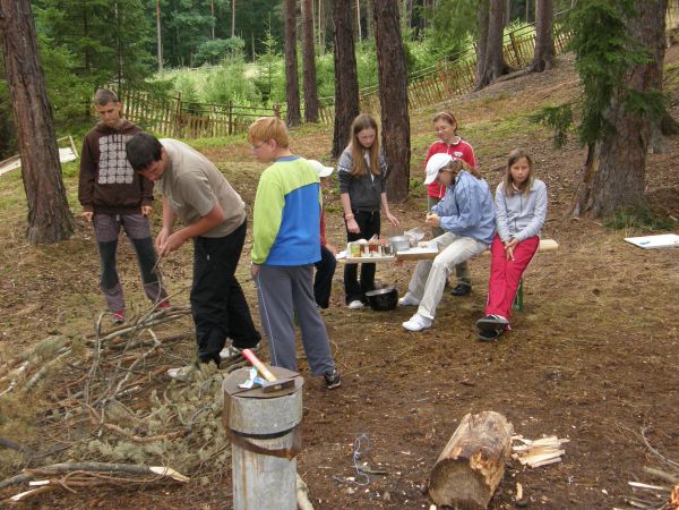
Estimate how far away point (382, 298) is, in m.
5.97
